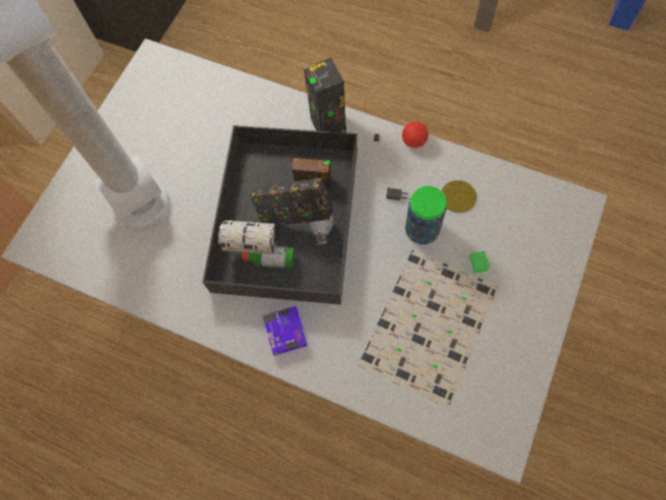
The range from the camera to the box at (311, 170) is 1.42 meters.
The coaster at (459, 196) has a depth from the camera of 1.46 meters.
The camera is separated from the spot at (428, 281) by 1.39 meters.
